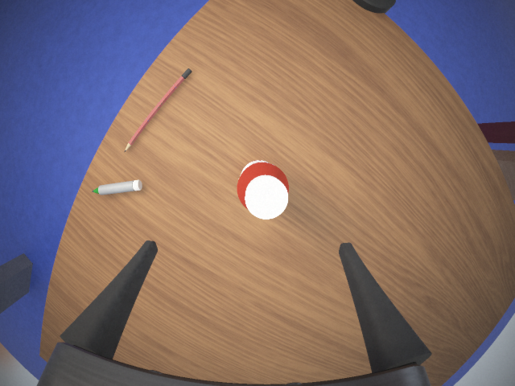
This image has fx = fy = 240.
> Advance the TCP 30 cm along its approach direction: would it remain short of the spot at 275,267? Yes or no?
No
> Which side of the fingers is the bottle seen at 263,189 on, and how far over? I need it in centimetres. Count left as positive.
-0.9
> What 3D move, in the hand's own frame, puts the fingertips on the pencil seen at 158,107? I need it in centimetres. Positive means left and up and forward.
[13.2, 4.8, 20.9]
> What up/down adjustment of the end effector, in its own frame, centers it on the bottle seen at 263,189? I need it in centimetres. Use signs: + is up.
0.6
> For the spot at 275,267, what's the left/right correction for the gripper? I need it in centimetres. Count left as positive.
-2.8
> How far in front of the end effector tip, along its axis, is the marker seen at 119,187? I need it in centimetres.
16.4
> Which direction, left or right, aligns the end effector with the marker seen at 119,187?
left
> What's the camera's distance to the bottle seen at 263,189? I need it in centimetres.
16.2
